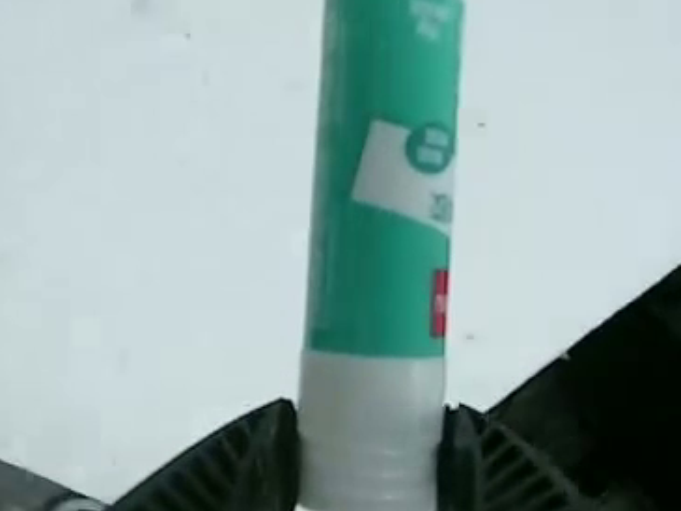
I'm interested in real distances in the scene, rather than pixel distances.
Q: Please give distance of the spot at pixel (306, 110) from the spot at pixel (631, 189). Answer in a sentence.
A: In the real scene, the spot at pixel (306, 110) and the spot at pixel (631, 189) are separated by 222mm, point to point.
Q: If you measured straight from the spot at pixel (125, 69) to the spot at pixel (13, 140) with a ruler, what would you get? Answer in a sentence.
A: The 3D distance between the spot at pixel (125, 69) and the spot at pixel (13, 140) comes to 46mm.
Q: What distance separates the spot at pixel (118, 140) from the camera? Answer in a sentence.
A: In this image, the depth of the spot at pixel (118, 140) is roughly 314mm.
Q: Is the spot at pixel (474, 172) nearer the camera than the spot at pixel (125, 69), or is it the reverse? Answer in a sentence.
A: Of the spot at pixel (474, 172) and the spot at pixel (125, 69), the lower depth value goes to the spot at pixel (125, 69).
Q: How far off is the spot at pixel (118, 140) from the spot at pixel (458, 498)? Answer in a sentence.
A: Measured in 3D, the distance from the spot at pixel (458, 498) to the spot at pixel (118, 140) is 237mm.
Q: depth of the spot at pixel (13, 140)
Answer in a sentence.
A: The distance from the camera to the spot at pixel (13, 140) is 297mm.
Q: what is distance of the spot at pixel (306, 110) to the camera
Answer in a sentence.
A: The camera is separated from the spot at pixel (306, 110) by 339mm.
